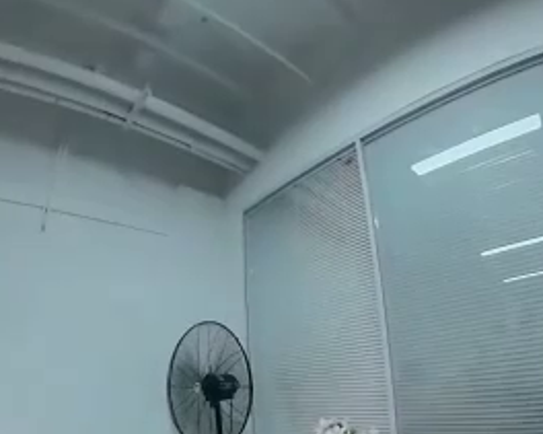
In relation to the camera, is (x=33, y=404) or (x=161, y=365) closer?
(x=33, y=404)

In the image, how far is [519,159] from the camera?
44.53 inches

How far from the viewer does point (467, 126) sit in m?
1.368

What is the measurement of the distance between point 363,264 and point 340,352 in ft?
1.575

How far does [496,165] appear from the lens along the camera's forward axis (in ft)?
3.931

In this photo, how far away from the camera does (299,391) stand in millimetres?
1560

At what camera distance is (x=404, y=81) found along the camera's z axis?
174.8 centimetres

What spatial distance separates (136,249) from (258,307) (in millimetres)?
920

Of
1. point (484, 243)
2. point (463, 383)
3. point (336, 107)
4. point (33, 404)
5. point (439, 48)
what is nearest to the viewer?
point (463, 383)

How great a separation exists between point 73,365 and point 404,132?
88.57 inches

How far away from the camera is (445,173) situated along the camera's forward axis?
54.09 inches

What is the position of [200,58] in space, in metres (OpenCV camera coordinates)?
(-0.565, -1.270, 2.522)

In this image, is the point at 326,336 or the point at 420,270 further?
the point at 326,336

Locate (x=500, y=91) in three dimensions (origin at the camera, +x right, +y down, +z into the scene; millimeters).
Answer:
(1044, -675, 1295)

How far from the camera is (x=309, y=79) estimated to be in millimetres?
2307

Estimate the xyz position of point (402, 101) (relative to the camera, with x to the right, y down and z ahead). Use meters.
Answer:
(0.706, -0.681, 1.713)

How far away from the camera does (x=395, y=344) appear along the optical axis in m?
1.243

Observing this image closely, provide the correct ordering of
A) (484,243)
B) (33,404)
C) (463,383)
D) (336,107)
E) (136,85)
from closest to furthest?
1. (463,383)
2. (484,243)
3. (33,404)
4. (336,107)
5. (136,85)

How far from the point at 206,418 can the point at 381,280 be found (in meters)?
1.285

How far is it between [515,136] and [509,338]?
883 mm

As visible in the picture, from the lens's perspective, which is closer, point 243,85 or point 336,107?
point 336,107

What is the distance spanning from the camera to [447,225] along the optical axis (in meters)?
1.276

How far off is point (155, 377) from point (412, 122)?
2.132 metres
